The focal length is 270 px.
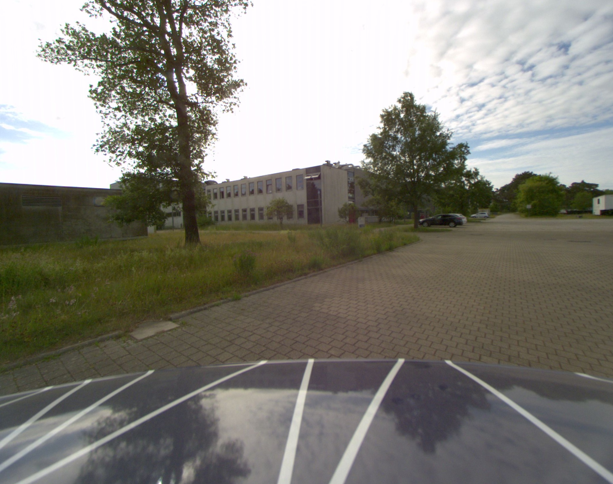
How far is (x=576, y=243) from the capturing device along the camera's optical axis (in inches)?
556

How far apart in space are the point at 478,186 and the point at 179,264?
48.8 metres

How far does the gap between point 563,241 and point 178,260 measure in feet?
65.1

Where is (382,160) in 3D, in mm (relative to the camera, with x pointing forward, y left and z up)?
(22077, -6447, 6889)

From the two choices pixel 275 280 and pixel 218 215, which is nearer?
pixel 275 280

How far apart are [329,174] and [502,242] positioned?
22275mm

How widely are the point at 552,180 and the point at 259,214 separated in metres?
70.4

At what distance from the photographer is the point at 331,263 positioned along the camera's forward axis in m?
8.33

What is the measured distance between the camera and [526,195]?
61076 mm

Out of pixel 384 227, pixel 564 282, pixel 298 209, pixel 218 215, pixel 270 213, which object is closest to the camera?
pixel 564 282

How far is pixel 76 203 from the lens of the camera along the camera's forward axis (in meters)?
18.5

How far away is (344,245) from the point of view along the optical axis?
28.6 ft

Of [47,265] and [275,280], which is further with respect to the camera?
[47,265]

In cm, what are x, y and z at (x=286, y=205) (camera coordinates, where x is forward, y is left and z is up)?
(3292, 239, 453)

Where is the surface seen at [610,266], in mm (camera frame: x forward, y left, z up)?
(7544, -8749, -709)

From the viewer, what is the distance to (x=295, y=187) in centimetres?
3603

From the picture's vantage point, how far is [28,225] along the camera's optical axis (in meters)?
16.8

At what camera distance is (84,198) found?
18.8 meters

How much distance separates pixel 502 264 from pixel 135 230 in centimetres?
2372

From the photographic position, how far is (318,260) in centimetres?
816

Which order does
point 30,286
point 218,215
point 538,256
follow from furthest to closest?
point 218,215, point 538,256, point 30,286

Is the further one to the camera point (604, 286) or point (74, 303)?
point (604, 286)

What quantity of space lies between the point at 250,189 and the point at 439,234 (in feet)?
96.7
